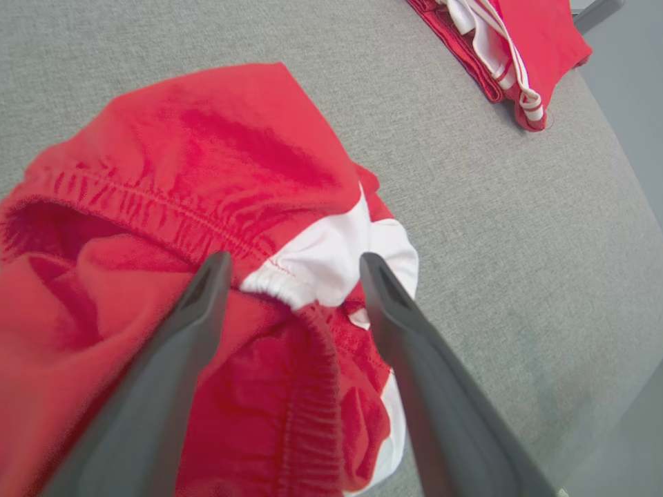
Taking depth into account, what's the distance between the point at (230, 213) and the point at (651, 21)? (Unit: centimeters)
Looks like 112.6 centimeters.
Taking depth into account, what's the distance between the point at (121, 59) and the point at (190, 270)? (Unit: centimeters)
Looks like 14.4 centimeters.
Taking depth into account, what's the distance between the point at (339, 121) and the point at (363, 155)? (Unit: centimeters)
Looks like 2.6 centimeters.
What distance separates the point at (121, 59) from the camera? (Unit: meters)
I'd estimate 0.167 meters.
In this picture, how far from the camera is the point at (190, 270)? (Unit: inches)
It's 4.0 inches away.
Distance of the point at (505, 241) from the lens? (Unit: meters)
Maybe 0.243 meters.
